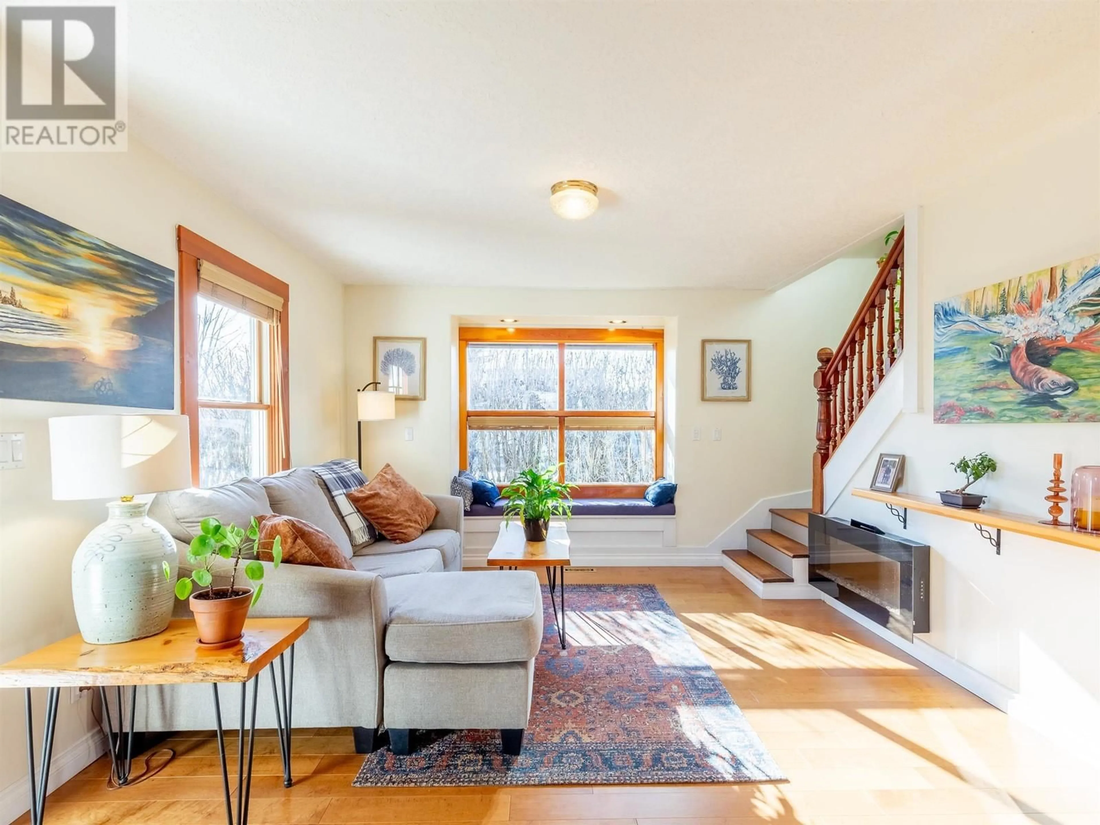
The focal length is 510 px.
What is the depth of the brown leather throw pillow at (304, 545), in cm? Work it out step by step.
Opposite edges: (256, 551), (352, 563)
Physical span ≈ 37.3 cm
Span in the image = √((352 - 256)² + (563 - 551)²) = 97 px
Depth = focal length · physical span / span in the image = 510 · 37.3 / 97 = 196.1 cm
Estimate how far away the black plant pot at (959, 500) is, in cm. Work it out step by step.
Opposite edges: (938, 494), (983, 503)
Physical span ≈ 20.3 cm
Span in the image = √((983 - 938)² + (503 - 494)²) = 46 px
Depth = focal length · physical span / span in the image = 510 · 20.3 / 46 = 225.1 cm
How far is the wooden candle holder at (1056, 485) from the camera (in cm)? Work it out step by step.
Opposite edges: (1055, 453), (1056, 526)
Physical span ≈ 27.6 cm
Span in the image = √((1056 - 1055)² + (526 - 453)²) = 73 px
Depth = focal length · physical span / span in the image = 510 · 27.6 / 73 = 192.8 cm
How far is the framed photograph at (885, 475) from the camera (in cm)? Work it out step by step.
Opposite edges: (893, 454), (883, 492)
Physical span ≈ 22.2 cm
Span in the image = √((893 - 883)² + (492 - 454)²) = 39 px
Depth = focal length · physical span / span in the image = 510 · 22.2 / 39 = 290.3 cm
